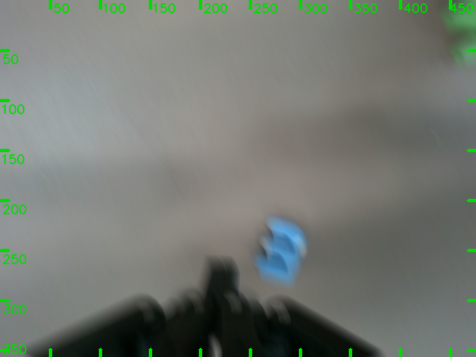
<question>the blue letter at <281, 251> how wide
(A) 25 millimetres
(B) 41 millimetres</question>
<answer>A</answer>
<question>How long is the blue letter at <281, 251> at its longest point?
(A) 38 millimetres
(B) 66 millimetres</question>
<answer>A</answer>
